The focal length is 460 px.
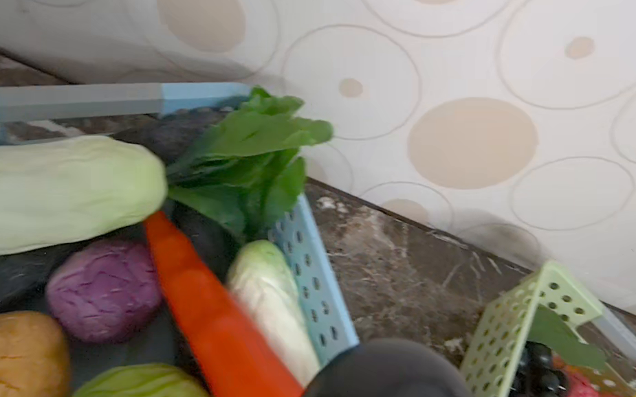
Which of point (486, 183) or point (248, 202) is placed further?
point (486, 183)

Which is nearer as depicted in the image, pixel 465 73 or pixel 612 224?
pixel 465 73

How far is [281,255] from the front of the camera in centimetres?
30.0

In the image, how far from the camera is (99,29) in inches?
13.41

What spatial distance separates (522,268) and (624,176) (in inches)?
5.76

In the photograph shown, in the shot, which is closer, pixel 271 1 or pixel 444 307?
pixel 271 1

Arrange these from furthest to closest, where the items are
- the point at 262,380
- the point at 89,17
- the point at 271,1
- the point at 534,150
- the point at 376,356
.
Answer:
the point at 534,150, the point at 89,17, the point at 271,1, the point at 262,380, the point at 376,356

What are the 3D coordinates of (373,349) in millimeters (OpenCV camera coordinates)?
(11, 26, 85)

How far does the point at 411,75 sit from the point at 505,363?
0.202 m

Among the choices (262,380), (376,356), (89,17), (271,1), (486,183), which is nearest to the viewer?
(376,356)

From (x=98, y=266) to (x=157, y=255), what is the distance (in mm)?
28

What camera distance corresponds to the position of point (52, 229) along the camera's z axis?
0.240 meters

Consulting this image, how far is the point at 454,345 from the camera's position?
1.279 feet

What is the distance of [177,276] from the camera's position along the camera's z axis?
10.26 inches

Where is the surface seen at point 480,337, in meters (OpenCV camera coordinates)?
(0.139, 0.110, 0.380)

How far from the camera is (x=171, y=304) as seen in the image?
0.256m

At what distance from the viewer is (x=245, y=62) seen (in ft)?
1.121

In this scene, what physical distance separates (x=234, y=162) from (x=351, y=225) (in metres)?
0.158

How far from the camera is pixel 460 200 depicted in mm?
425

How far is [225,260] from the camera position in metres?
0.304

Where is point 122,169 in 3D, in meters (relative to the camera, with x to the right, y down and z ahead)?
(-0.097, -0.014, 0.247)

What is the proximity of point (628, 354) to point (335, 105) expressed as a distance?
31.3 centimetres

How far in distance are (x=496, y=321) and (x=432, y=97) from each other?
184mm
